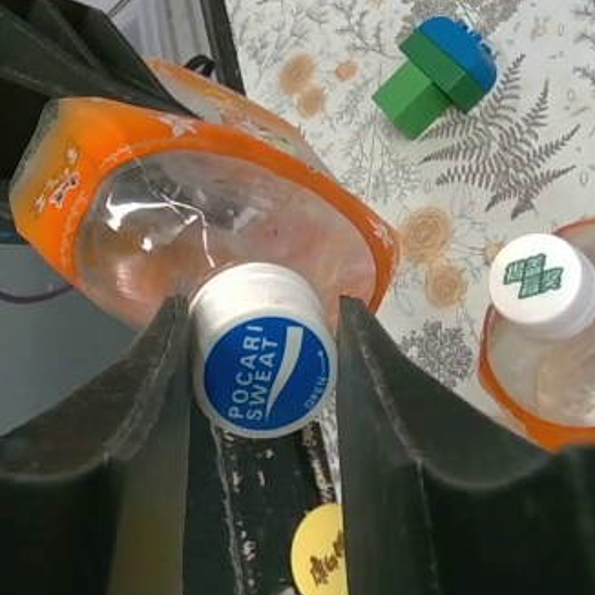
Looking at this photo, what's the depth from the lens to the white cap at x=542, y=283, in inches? Approx. 8.3 in.
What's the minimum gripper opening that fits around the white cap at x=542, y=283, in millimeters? Approx. 34 mm.
